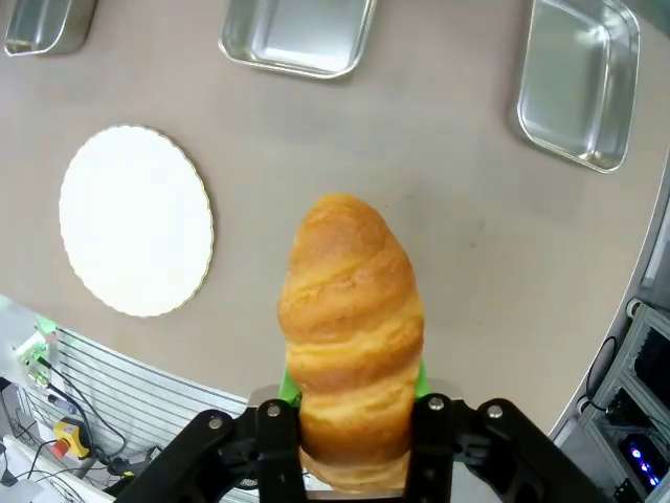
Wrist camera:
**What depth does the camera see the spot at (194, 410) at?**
Roughly 65.5 cm

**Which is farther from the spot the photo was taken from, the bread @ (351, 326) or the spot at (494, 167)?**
The spot at (494, 167)

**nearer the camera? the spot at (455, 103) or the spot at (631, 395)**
The spot at (455, 103)

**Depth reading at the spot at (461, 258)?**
Roughly 36.9 cm

